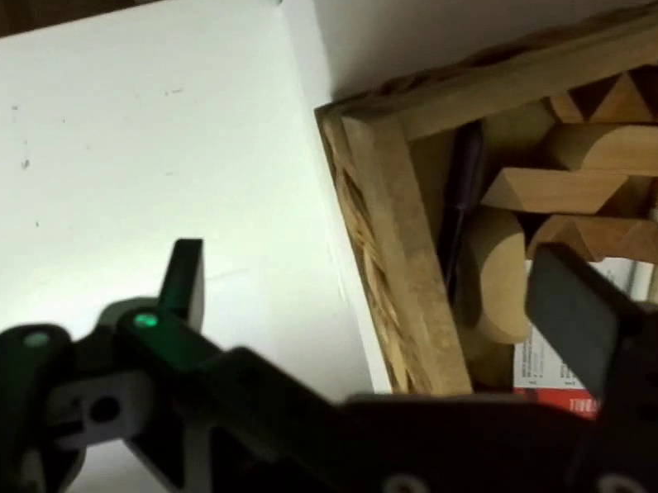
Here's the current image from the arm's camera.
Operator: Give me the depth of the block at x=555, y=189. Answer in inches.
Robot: 11.5 inches.
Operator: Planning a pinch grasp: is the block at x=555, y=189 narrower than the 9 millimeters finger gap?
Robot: No.
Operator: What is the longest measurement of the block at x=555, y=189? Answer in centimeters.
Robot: 6.1 centimeters.
